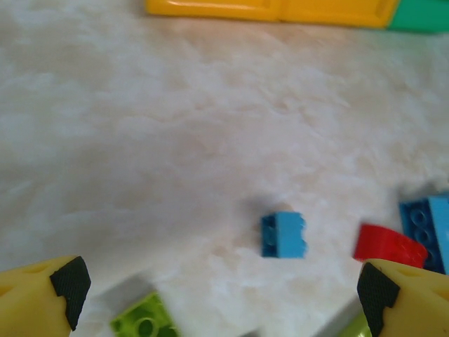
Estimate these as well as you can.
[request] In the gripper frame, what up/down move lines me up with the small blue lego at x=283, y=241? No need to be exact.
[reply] It's 5 centimeters down in the gripper's frame.
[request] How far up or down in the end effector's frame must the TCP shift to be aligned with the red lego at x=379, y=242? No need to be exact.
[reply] Move 8 centimeters down.
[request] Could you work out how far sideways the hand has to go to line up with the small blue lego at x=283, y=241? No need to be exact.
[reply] Just about 4 centimeters to the right.
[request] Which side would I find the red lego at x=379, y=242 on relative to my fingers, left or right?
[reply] Confirmed: right.
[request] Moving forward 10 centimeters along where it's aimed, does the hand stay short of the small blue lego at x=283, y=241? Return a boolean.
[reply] False
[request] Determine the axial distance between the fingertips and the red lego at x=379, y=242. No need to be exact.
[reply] Around 11 centimeters forward.
